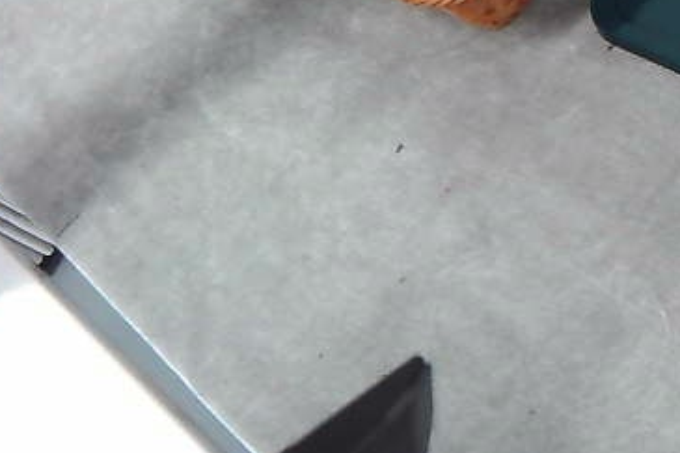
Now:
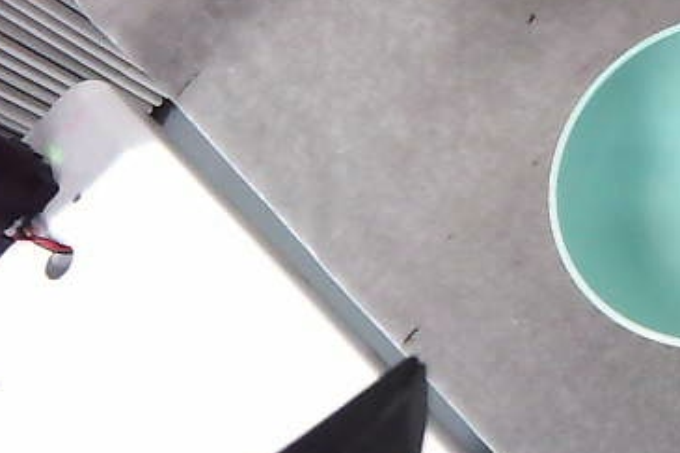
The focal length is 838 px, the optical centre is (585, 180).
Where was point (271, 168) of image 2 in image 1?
[147, 302]
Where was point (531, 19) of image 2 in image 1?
[399, 148]
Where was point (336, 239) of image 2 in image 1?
[210, 366]
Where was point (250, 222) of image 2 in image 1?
[125, 357]
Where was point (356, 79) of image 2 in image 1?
[234, 211]
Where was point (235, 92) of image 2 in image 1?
[115, 230]
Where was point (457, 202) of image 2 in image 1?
[328, 322]
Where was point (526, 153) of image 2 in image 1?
[393, 271]
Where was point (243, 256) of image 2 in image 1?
[116, 390]
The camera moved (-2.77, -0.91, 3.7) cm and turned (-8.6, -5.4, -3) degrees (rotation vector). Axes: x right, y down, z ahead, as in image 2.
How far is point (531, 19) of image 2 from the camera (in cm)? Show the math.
In image 1: (399, 148)
Lens distortion: small
Without the rotation = (399, 148) rotated by (8.6, 5.4, 3) degrees = (483, 14)
Disparity in x = 483 - 531 = -48 px
Pixels from centre = 483 - 585 = -102 px
Depth = (focal length × move right - pixels from centre × move ahead) / disparity = (838 × (-2.77) - (-102) × 3.7) / (-48) = (-2321.26 - (-377.4)) / (-48) = -1943.86 / (-48) = 40.5 cm
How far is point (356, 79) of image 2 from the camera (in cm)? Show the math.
In image 1: (234, 211)
Lens distortion: small
Without the rotation = (234, 211) rotated by (8.6, 5.4, 3) degrees = (324, 70)
Disparity in x = 324 - 356 = -32 px
Pixels from centre = 324 - 585 = -261 px
Depth = (focal length × move right - pixels from centre × move ahead) / disparity = (838 × (-2.77) - (-261) × 3.7) / (-32) = (-2321.26 - (-965.7)) / (-32) = -1355.56 / (-32) = 42.4 cm
